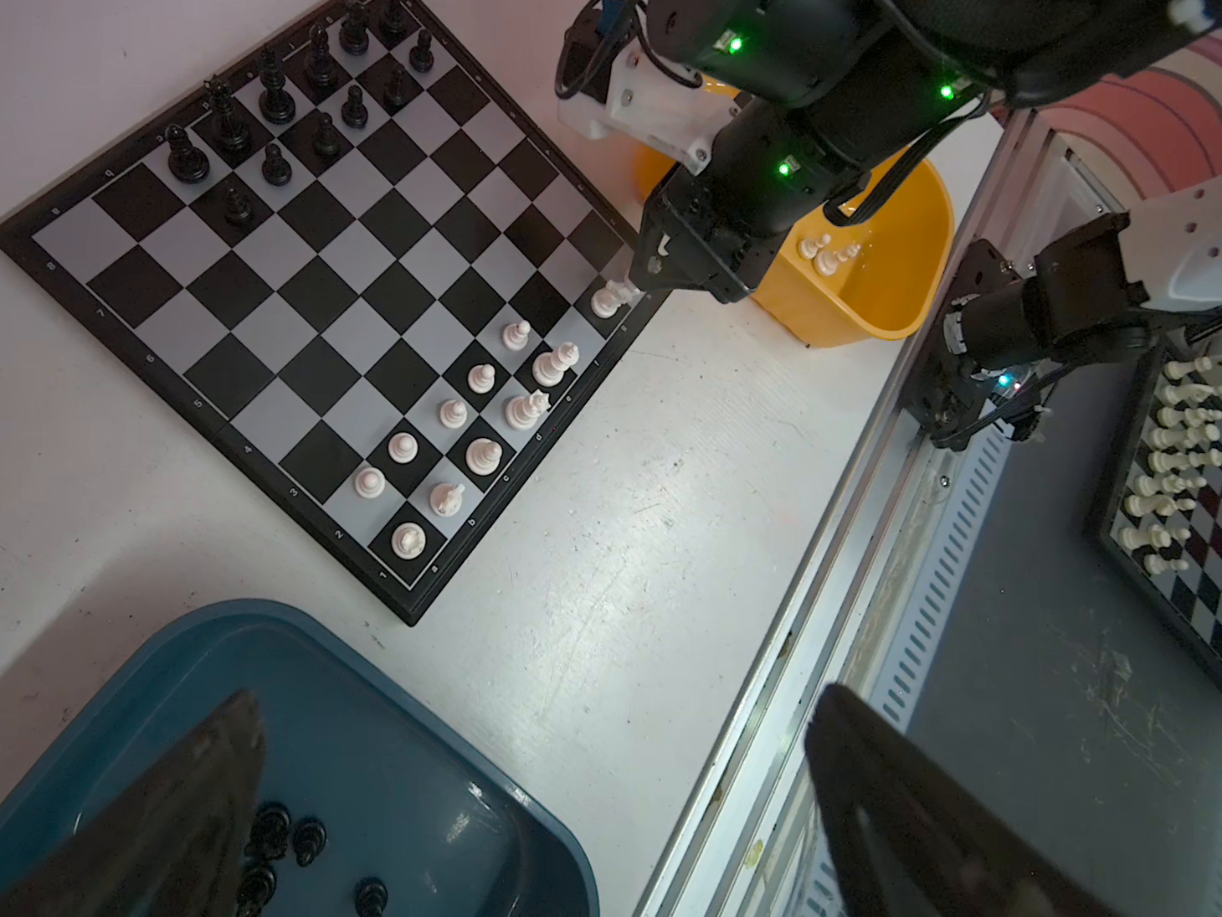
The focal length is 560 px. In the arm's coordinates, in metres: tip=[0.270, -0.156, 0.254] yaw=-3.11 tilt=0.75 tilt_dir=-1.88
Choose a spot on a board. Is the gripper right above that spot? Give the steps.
Board: at (325, 296)
Spot straight below the gripper: (402, 606)
Error right in the picture: about -0.051 m
Error up in the picture: about 0.162 m
Picture right, in the arm's axes = (cos(yaw), sin(yaw)) = (cos(-3.11), sin(-3.11)) = (-1.000, -0.032)
Picture up, in the arm's axes = (-sin(yaw), cos(yaw)) = (0.032, -1.000)
Move = error right * picture right + error up * picture up = -0.051 * (-1.000, -0.032) + 0.162 * (0.032, -1.000) = (0.056, -0.160) m
Target = tip + move = (0.270, -0.156) + (0.056, -0.160) = (0.326, -0.316) m
Distance to move = sqrt(0.056^2 + (-0.160)^2) = 0.170 m
Lined up (within 0.02 m)? 0.170 >= 0.02, so no
